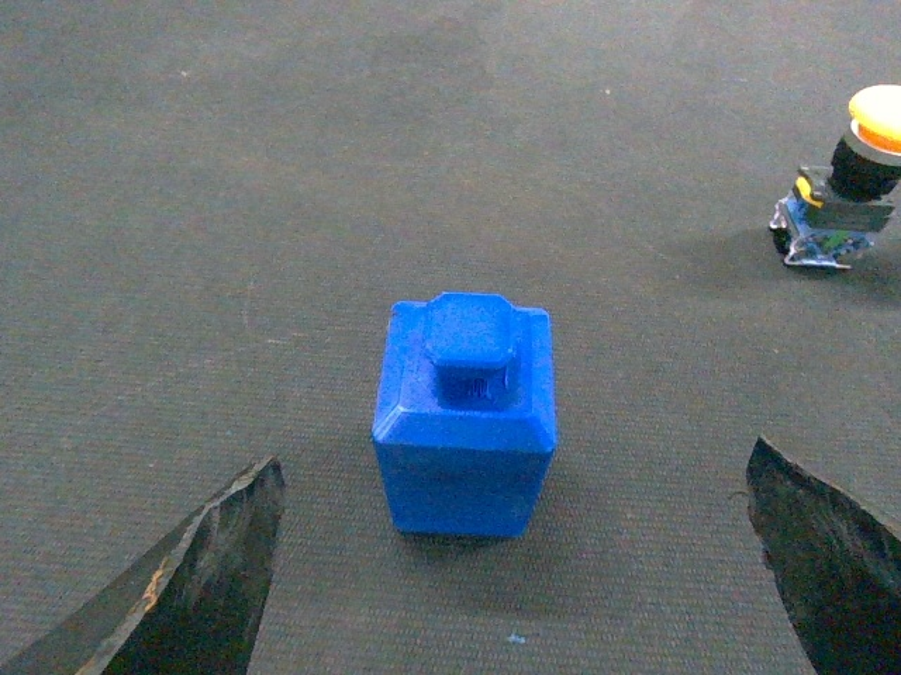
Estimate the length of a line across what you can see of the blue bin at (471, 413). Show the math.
True span ≈ 4.5 cm
Edges: (375, 410), (555, 417)
Apparent span = √((555 - 375)² + (417 - 410)²) = 180 px
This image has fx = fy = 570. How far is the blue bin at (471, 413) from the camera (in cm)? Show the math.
Distance from the camera = focal length × true span / apparent span = 570 × 4.5 / 180 = 14.2 cm
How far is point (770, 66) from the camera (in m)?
0.43
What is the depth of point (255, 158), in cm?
32.7
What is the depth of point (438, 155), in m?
0.34
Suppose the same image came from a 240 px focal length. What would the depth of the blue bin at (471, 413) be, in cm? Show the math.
Distance from the camera = focal length × true span / apparent span = 240 × 4.5 / 180 = 6.0 cm
